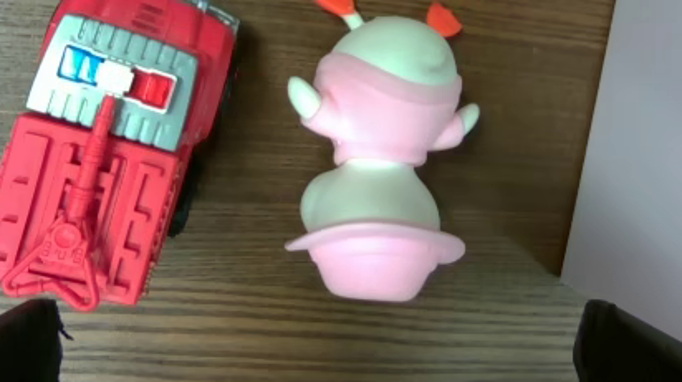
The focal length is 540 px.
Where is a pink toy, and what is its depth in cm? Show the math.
Location: (378, 103)
Edges: (363, 299), (391, 17)
Span in the image = sqrt((391 - 363)^2 + (299 - 17)^2) = 283 px
True span ≈ 10.0 cm
Distance = focal length * true span / span in the image = 540 * 10.0 / 283 = 19.1 cm
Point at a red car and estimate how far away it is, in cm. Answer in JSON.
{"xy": [91, 200], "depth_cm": 14.4}
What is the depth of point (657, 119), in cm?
20.9
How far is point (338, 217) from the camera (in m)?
0.186
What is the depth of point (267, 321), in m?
0.232
